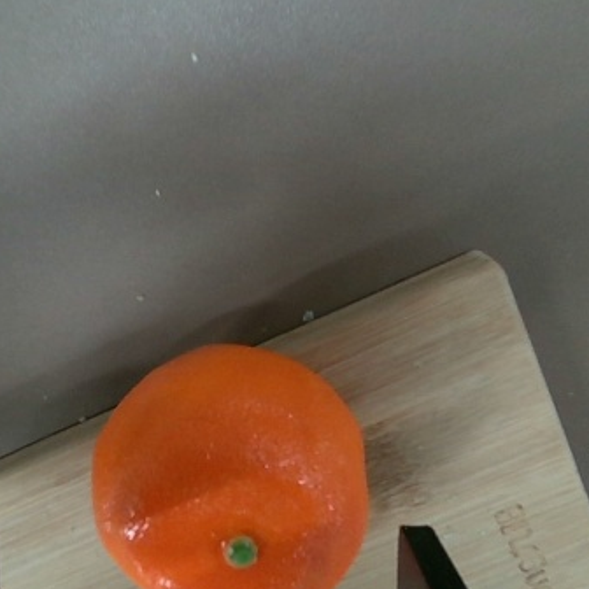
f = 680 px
Q1. How far forward along the approach axis does the cutting board at pixel x=433, y=363 sit relative to the gripper's fingertips? Answer in cm. Leave out the unit.
A1. 4.9

Q2. Operator question: how far should I jog the arm left/right and up/down to center on the cutting board at pixel x=433, y=363? Answer in cm. Leave out the unit. Use signs: + is left and down.
A2. (-7.0, -3.4)

Q3. Please estimate the fingertips' distance from the orange at pixel x=230, y=495. Answer in cm. Leave out the unit.
A3. 1.6

